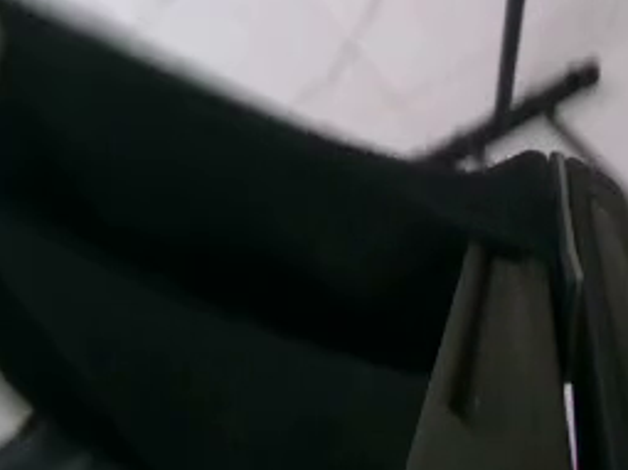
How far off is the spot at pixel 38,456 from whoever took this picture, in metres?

Approximately 0.556 m.

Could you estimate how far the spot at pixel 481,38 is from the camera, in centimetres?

Roughly 131.3 cm from the viewpoint.

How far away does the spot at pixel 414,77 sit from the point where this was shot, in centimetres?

It's about 129.1 cm away.

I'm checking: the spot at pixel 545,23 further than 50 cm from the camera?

Yep

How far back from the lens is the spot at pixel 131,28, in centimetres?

Somewhere near 138.9 cm.

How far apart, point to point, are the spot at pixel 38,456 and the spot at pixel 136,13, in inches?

~39.6 in

